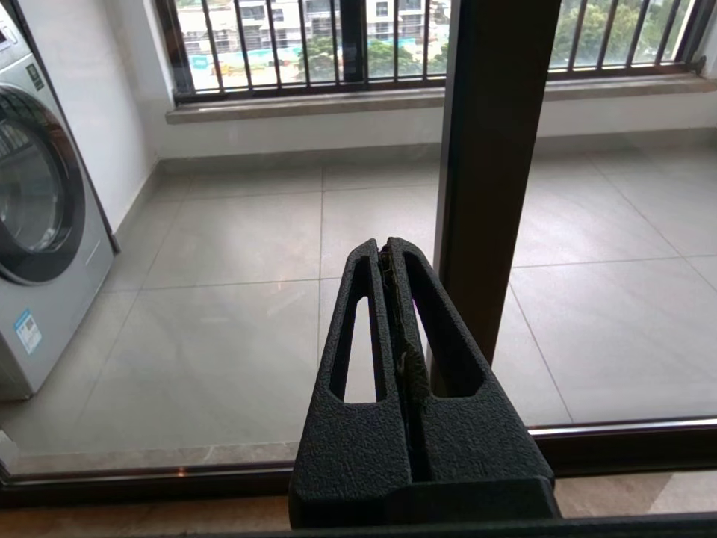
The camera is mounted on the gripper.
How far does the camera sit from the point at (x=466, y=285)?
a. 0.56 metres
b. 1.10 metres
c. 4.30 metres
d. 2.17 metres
a
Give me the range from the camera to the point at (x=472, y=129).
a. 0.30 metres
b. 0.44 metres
b
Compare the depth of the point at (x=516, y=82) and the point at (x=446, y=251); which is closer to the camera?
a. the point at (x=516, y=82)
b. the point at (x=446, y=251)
a
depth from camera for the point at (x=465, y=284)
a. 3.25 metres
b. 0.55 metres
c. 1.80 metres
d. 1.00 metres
b
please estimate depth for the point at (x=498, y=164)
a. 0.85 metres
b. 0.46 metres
b
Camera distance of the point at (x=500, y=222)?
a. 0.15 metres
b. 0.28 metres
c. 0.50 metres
c
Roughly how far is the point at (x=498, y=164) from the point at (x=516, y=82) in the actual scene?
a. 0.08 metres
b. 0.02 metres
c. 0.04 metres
a
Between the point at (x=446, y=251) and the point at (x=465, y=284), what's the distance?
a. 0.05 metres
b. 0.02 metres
a
